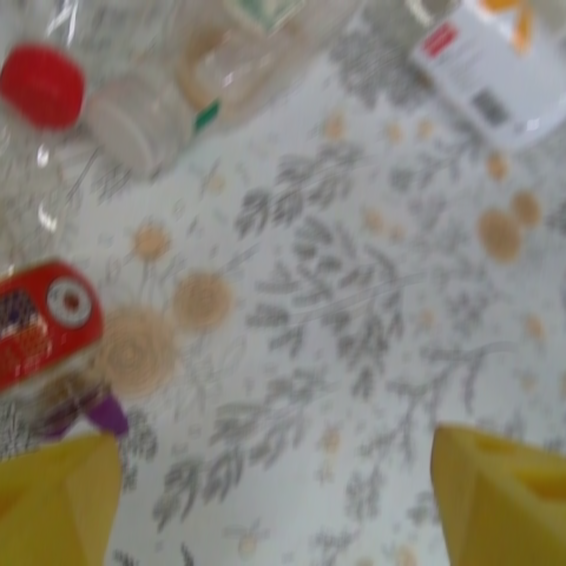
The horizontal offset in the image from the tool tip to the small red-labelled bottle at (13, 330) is 82mm to the left.
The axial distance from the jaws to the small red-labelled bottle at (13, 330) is 55mm.
